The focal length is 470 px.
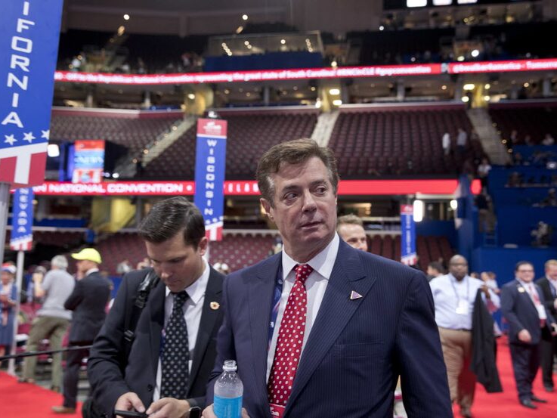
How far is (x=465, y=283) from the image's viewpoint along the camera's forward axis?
5.56 metres

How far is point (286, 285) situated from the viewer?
5.52 ft

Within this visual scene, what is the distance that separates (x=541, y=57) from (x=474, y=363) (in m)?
21.1

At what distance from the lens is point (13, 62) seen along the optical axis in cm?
230

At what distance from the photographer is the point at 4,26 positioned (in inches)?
91.2

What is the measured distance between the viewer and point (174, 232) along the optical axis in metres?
2.14

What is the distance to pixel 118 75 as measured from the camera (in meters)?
23.3

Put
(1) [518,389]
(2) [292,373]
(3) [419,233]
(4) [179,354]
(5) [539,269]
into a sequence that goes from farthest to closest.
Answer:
(3) [419,233], (5) [539,269], (1) [518,389], (4) [179,354], (2) [292,373]

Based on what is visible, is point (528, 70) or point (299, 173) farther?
point (528, 70)

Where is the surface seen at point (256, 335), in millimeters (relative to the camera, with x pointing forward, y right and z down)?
(1594, -74, 432)

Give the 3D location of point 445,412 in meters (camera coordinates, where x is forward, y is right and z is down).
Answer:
(1.42, 0.51, 0.62)

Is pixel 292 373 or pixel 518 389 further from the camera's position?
pixel 518 389

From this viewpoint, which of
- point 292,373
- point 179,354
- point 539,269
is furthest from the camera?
point 539,269

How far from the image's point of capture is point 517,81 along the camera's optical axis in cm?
2279

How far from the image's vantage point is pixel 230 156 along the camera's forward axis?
1988cm

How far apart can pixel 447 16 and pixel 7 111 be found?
92.1 feet

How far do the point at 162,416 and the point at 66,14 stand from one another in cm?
3161

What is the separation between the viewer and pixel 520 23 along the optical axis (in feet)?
77.7

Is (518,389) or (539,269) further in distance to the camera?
(539,269)

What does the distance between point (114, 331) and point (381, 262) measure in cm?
134

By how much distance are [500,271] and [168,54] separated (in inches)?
871

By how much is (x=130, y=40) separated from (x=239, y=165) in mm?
14658

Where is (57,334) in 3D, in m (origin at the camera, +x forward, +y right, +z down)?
(6.53, -3.05, 1.74)
